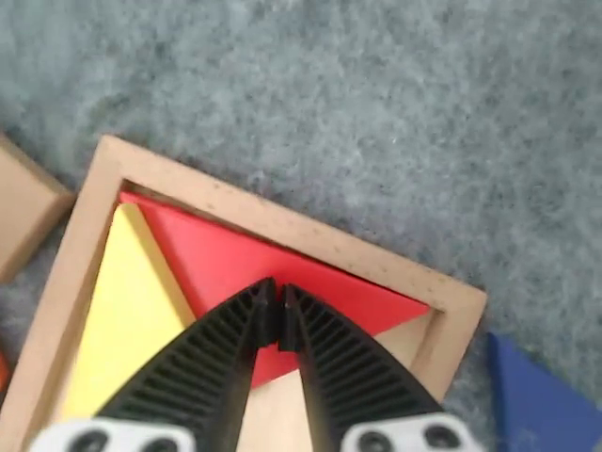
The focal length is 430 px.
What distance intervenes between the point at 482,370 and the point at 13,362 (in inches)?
6.15

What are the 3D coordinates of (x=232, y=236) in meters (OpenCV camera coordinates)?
(-0.019, 0.005, 0.128)

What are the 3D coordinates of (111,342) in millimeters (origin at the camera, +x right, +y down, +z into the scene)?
(-56, 37, 129)

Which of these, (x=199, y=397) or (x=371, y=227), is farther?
(x=371, y=227)

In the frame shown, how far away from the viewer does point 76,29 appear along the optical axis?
5.42 inches

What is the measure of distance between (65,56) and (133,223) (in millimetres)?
61

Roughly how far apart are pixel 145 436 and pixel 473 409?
0.113 meters

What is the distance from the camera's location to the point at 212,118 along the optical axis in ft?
0.455

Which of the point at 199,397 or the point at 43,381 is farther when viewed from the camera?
the point at 43,381

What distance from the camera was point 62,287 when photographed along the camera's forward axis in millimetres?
131

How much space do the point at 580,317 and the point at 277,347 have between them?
99 millimetres

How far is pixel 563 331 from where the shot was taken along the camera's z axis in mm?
139

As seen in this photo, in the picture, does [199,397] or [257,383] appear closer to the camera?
[199,397]

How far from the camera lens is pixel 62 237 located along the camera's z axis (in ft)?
0.456

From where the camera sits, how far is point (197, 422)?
0.255 feet

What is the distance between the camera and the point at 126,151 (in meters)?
0.126

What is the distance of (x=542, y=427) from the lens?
13.2 cm

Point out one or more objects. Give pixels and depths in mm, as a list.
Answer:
- red triangle (227, 265): 130 mm
- yellow triangle (123, 312): 128 mm
